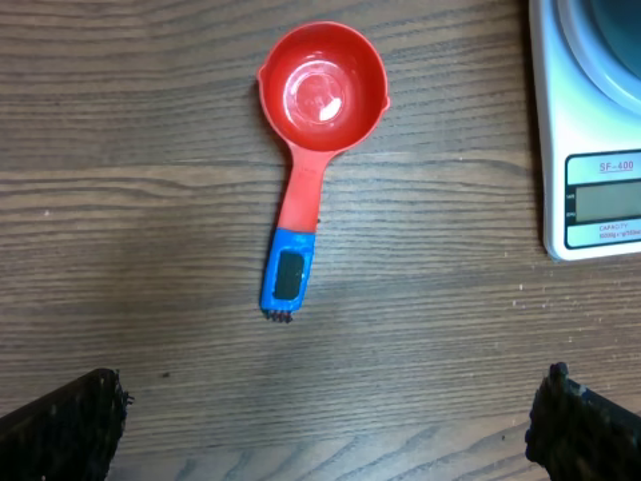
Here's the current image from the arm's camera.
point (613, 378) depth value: 0.273 m.
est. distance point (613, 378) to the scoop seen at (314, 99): 0.259 m.
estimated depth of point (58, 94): 0.233 m.
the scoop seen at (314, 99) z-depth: 0.244 m.
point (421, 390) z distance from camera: 0.258 m.
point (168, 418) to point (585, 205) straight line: 0.268 m.
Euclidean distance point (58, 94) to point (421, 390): 0.262 m.
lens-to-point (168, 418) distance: 0.241 m.
